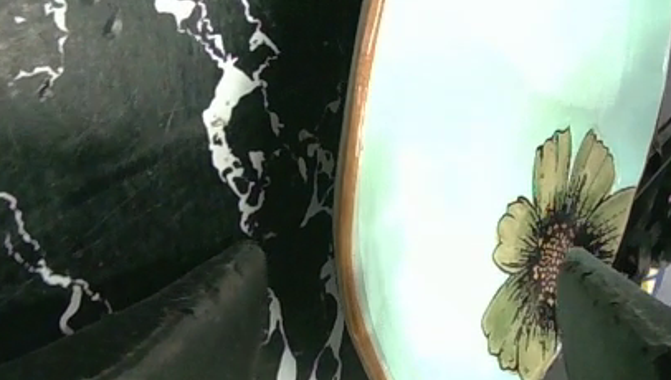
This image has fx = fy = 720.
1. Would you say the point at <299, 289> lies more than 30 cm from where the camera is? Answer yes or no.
no
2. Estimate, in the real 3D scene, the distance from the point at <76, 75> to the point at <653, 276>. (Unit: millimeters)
I get 372 mm.
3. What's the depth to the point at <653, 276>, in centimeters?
That's 40.2 cm.
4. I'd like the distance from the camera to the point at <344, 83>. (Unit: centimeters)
The depth is 16.3 cm.
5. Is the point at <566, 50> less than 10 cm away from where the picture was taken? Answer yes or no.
no
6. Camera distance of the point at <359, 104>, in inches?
Looks like 5.1 in.
